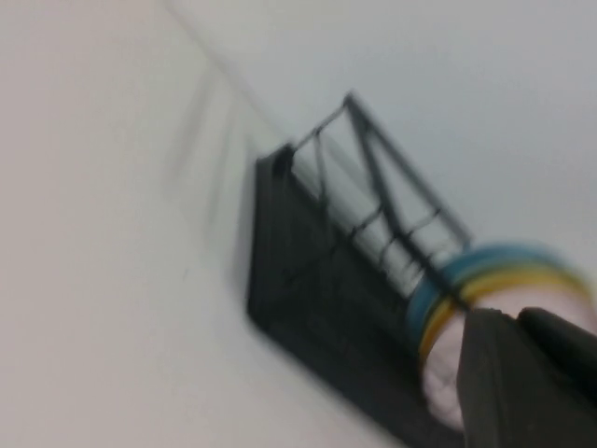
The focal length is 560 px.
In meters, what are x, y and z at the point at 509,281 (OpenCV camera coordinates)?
(0.206, 0.047, 0.540)

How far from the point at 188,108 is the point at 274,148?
17.9 cm

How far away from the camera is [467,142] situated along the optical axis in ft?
2.564

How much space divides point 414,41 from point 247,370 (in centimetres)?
50.8

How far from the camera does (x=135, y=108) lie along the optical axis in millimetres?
509

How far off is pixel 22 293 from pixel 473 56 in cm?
62.7

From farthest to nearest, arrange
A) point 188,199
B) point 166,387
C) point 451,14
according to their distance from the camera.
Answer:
point 451,14, point 188,199, point 166,387

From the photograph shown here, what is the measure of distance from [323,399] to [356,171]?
464 mm

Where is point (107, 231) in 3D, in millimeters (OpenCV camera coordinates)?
(-116, 0, 358)

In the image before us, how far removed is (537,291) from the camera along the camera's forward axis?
0.529 m

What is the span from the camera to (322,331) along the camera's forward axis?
1.408ft

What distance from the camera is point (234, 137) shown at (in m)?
0.669

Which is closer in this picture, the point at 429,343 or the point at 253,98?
the point at 429,343

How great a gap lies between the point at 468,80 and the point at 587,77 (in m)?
0.148

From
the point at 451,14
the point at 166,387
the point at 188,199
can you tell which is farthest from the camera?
the point at 451,14

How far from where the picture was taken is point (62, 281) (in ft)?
0.981

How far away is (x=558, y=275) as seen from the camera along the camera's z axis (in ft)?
1.816

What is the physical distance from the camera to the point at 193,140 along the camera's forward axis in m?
0.566

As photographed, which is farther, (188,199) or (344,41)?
(344,41)

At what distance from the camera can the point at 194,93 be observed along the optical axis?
65.6cm

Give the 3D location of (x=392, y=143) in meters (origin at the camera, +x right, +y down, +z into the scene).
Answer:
(0.139, -0.124, 0.791)

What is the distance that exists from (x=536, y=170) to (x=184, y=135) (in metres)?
0.510

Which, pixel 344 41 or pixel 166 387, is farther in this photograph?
pixel 344 41
